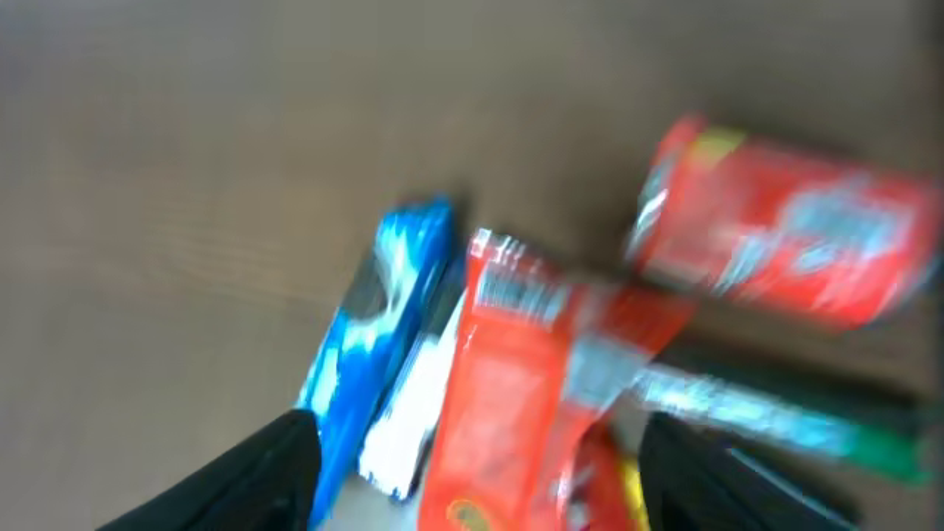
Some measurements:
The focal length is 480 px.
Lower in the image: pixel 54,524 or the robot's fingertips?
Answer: Pixel 54,524
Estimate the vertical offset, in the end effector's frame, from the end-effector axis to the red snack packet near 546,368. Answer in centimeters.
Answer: Down: 6.2 cm
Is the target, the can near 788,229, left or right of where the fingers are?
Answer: Right
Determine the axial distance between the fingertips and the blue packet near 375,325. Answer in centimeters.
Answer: 13.2 cm
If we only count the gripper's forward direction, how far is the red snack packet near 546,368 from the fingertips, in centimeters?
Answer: 10.0 cm
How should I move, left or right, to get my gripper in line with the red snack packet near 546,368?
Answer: Right
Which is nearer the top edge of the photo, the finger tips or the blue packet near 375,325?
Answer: The blue packet near 375,325
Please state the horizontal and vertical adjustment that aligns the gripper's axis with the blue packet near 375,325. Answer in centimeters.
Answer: Left: 5.0 cm / down: 6.0 cm
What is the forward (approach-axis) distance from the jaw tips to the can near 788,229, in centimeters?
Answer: 10.4 cm
